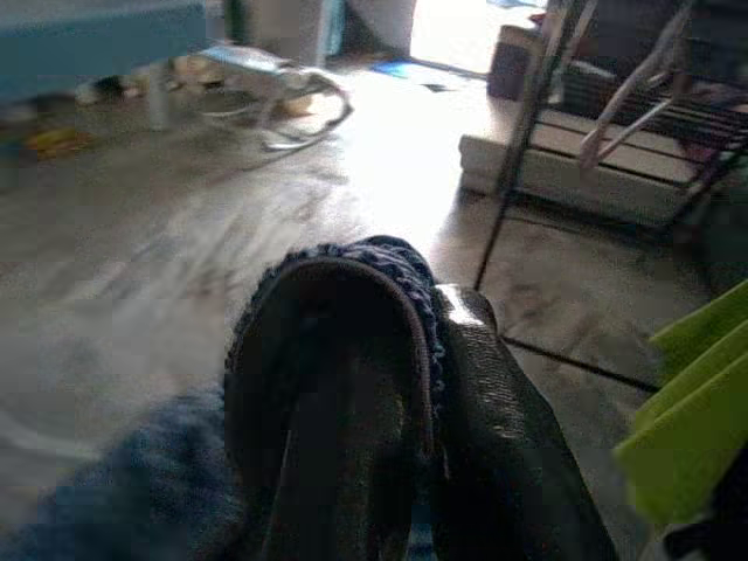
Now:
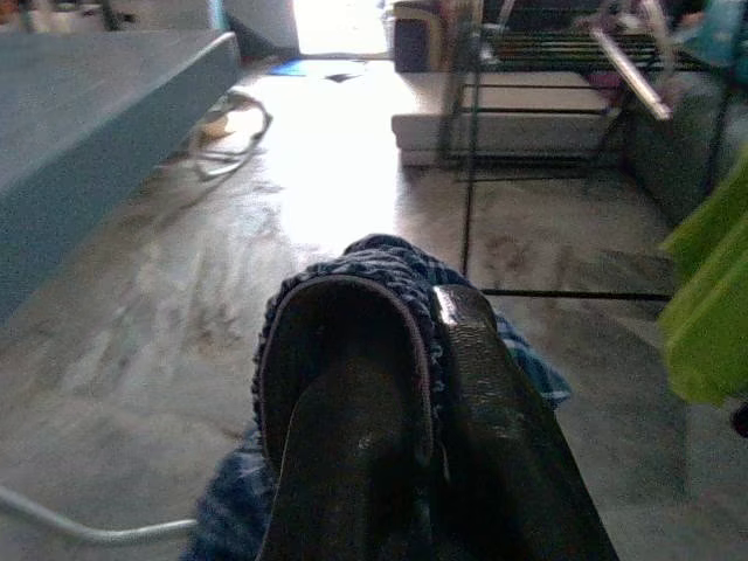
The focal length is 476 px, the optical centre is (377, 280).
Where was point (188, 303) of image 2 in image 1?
[203, 259]
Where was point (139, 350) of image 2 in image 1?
[142, 287]
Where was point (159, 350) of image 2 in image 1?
[159, 293]
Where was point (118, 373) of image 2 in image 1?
[115, 302]
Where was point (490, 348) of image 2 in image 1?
on the gripper
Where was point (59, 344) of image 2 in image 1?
[78, 261]
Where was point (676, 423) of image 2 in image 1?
[635, 534]
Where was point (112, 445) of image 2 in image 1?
[82, 365]
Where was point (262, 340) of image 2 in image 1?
on the gripper
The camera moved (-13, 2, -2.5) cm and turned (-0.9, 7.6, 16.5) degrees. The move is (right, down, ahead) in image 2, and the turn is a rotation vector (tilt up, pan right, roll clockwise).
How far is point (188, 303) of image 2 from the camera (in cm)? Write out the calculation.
In image 1: (203, 259)
Lens distortion: small
Corrected for the turn = (203, 259) rotated by (0.9, -7.6, -16.5) degrees = (128, 313)
Shift in x = 128 - 188 = -60 px
Pixels from centre = 128 - 377 = -249 px
Depth = (focal length * move right - pixels from centre * move ahead) / shift = (476 * (-13) - (-249) * (-2.5)) / (-60) = (-6188 - 622.5) / (-60) = -6810.5 / (-60) = 113.5 cm
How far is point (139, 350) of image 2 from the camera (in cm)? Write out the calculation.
In image 1: (142, 287)
Lens distortion: small
Corrected for the turn = (142, 287) rotated by (0.9, -7.6, -16.5) degrees = (71, 361)
Shift in x = 71 - 139 = -68 px
Pixels from centre = 71 - 377 = -306 px
Depth = (focal length * move right - pixels from centre * move ahead) / shift = (476 * (-13) - (-306) * (-2.5)) / (-68) = (-6188 - 765) / (-68) = -6953 / (-68) = 102.2 cm
